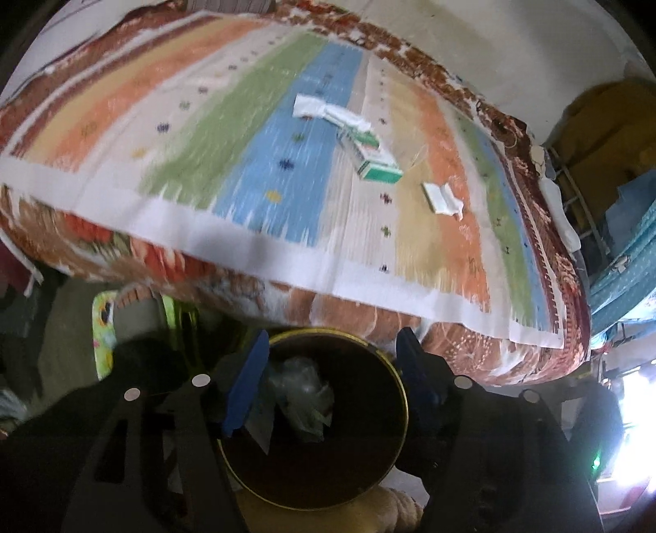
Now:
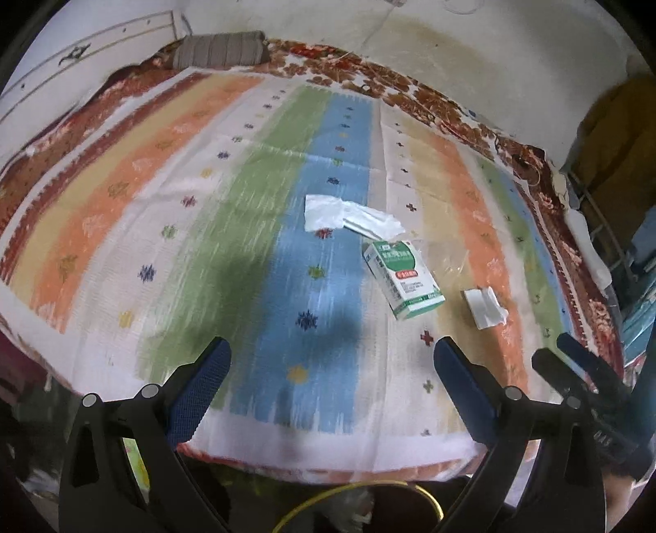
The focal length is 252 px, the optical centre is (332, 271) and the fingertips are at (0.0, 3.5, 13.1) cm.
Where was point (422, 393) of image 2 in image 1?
[380, 235]
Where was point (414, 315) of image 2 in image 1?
[375, 177]
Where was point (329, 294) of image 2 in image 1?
[307, 152]
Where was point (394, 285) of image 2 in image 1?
[359, 151]
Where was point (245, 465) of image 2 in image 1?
[213, 275]
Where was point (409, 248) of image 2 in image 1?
[375, 137]
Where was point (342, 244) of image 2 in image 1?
[321, 127]
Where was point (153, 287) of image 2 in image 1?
[167, 135]
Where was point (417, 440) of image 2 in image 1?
[375, 273]
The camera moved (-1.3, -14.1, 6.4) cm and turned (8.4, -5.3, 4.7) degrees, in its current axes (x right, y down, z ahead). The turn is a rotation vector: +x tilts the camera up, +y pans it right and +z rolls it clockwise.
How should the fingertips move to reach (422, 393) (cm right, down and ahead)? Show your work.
Same point in image 1: (380, 235)
Lens distortion: too large to triangulate
Depth by eye ≈ 24.3 cm
Right of the camera ≈ 10.0 cm
Down from the camera ≈ 13.6 cm
Offset = (right, down, depth) - fingertips = (10.0, 13.6, 24.3) - (0.0, 3.5, 13.1) = (10.0, 10.1, 11.2) cm
Between the fingers? no
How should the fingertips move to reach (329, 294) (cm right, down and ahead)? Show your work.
Same point in image 1: (307, 152)
Lens distortion: too large to triangulate
Depth by eye ≈ 28.2 cm
Right of the camera ≈ -0.2 cm
Down from the camera ≈ 2.7 cm
Offset = (right, down, depth) - fingertips = (-0.2, 2.7, 28.2) - (0.0, 3.5, 13.1) = (-0.2, -0.8, 15.1) cm
Between the fingers? no
